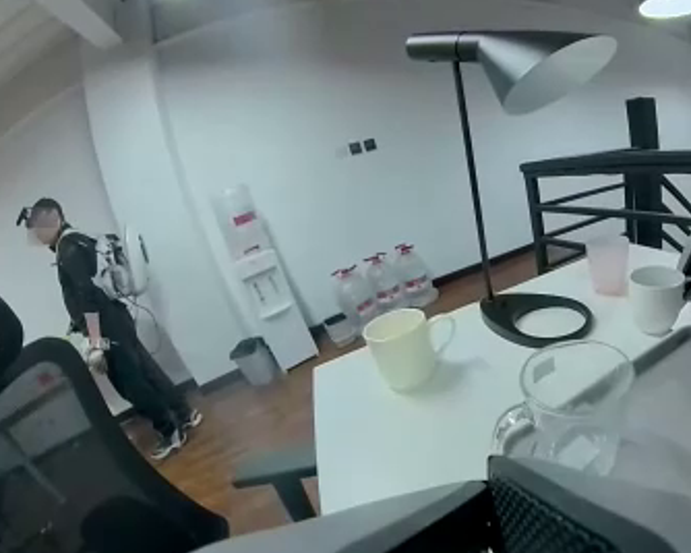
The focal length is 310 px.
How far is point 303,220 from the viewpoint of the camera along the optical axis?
249.2 centimetres

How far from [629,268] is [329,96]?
243.0 cm

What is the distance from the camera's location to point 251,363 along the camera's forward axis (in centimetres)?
227.4

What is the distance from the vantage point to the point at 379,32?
2253mm

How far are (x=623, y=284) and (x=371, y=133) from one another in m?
2.34

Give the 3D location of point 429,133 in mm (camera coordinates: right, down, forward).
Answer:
(613, -1187, 2428)

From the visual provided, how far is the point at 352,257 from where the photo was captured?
2.58 meters

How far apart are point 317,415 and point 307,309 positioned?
2.19 metres

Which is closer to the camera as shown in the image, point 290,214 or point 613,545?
point 613,545

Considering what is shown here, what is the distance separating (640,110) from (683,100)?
267.2cm

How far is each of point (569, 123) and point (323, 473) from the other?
3.34 meters

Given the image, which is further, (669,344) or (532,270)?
(532,270)

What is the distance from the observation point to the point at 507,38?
28.6 centimetres

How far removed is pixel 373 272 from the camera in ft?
8.29

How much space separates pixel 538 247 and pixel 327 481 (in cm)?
157.9

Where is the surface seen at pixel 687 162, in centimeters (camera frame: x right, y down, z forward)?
(92.4, -38.4, 51.5)

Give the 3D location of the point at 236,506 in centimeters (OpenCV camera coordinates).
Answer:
(-59.3, 103.2, 132.9)

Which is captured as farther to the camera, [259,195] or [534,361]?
[259,195]

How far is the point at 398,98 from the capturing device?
2373mm

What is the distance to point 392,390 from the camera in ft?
1.40

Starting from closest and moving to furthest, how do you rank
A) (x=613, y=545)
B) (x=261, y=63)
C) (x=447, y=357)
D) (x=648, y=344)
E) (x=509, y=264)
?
(x=613, y=545), (x=648, y=344), (x=447, y=357), (x=261, y=63), (x=509, y=264)

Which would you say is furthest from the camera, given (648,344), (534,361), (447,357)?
(447,357)

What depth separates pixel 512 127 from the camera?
2358mm
